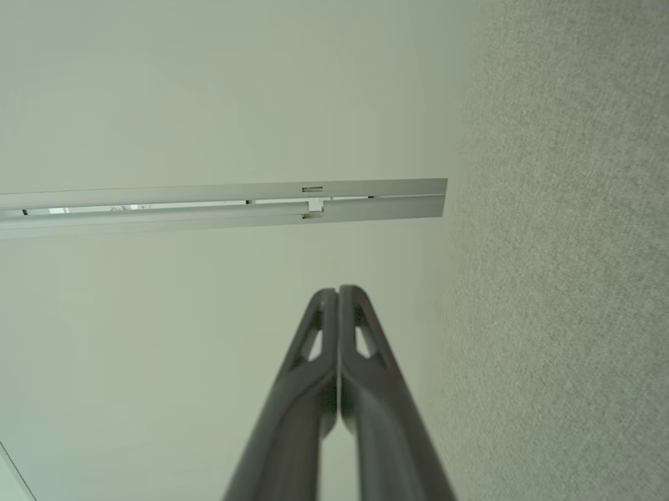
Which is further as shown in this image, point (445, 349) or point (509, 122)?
point (445, 349)

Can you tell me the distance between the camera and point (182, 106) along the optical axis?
2.307 ft

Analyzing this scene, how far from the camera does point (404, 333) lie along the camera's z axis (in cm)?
94.9

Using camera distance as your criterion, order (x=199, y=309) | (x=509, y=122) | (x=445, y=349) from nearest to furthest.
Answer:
(x=509, y=122) < (x=445, y=349) < (x=199, y=309)

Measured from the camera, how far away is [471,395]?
1.135 feet

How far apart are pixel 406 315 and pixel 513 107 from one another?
0.70 metres

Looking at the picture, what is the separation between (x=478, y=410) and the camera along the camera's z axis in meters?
0.33

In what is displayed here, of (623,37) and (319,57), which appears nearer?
(623,37)

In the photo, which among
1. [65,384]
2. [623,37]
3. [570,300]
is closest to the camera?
[623,37]

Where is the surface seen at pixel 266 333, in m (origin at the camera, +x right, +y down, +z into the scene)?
(-0.138, 0.173, 0.936)

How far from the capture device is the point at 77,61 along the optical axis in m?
0.66

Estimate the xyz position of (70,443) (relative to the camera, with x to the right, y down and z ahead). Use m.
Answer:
(-0.646, 0.476, 1.077)

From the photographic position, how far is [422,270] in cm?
87.1

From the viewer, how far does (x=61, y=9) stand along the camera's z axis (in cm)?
63.1

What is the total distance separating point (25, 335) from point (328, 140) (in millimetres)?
739

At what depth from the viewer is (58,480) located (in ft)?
3.77

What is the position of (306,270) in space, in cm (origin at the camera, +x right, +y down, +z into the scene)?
(-5.0, 4.0, 86.5)

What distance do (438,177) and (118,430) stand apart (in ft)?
3.07

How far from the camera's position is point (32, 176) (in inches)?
29.37

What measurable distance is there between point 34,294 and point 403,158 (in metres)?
0.74

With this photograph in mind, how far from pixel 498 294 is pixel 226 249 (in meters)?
0.62

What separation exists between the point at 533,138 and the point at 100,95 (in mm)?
663

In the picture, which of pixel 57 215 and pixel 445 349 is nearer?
pixel 445 349
